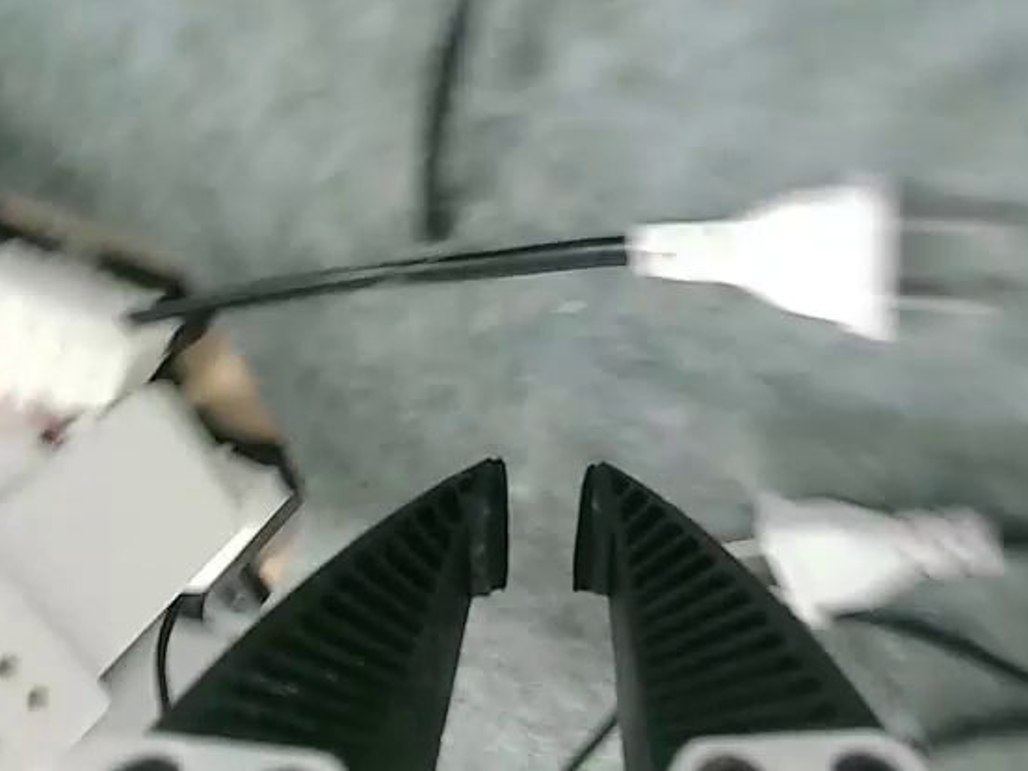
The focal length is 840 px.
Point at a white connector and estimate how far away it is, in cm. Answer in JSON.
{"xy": [811, 251], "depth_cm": 14.0}
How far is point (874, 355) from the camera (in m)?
0.150
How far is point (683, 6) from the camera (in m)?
0.129
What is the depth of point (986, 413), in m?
0.149
